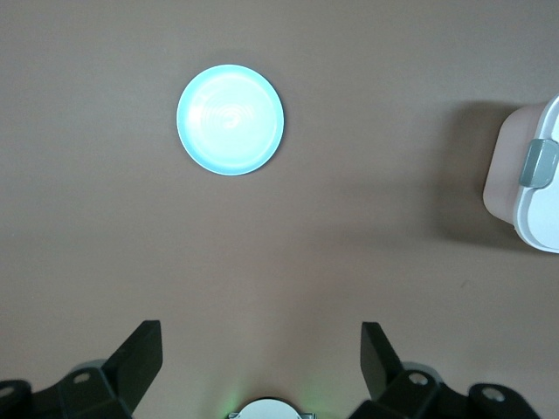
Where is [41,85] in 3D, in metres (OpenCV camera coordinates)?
(-0.425, -0.225, 0.591)

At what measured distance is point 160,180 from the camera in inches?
24.54

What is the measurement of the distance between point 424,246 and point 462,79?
0.992 feet

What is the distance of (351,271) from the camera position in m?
0.65

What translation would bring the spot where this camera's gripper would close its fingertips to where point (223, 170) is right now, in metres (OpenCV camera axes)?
(-0.095, -0.138, 0.441)

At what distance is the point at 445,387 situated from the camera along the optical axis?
0.352ft

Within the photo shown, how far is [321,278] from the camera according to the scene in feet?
2.16

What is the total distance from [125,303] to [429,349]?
0.62 meters

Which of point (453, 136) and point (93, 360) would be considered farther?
point (93, 360)

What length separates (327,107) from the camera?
59.1 cm

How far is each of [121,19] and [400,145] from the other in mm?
526

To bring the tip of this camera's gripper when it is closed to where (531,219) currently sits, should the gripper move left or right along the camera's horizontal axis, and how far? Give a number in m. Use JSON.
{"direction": "right", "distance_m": 0.359}

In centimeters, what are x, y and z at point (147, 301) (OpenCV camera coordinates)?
(-27.1, 17.7, 67.5)

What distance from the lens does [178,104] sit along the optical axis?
1.892 ft

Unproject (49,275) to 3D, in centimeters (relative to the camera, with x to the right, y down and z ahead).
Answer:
(-46.3, 12.4, 66.7)

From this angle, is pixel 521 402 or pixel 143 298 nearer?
pixel 521 402

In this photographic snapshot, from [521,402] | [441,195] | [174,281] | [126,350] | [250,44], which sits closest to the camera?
[521,402]

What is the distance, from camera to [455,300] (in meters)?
0.66

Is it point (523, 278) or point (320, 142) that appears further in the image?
point (523, 278)

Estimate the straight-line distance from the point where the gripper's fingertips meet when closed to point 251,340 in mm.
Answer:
563

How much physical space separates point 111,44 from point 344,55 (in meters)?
0.40

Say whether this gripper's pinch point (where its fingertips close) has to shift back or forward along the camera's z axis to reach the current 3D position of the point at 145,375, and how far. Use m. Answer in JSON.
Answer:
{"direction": "back", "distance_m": 0.029}

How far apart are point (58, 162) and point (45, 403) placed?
63.9cm

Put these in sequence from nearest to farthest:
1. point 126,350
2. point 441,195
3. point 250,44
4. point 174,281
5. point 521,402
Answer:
point 521,402
point 126,350
point 250,44
point 441,195
point 174,281

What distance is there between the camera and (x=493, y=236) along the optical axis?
635 mm

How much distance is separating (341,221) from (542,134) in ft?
1.06

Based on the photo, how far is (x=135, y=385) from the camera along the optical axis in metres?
0.12
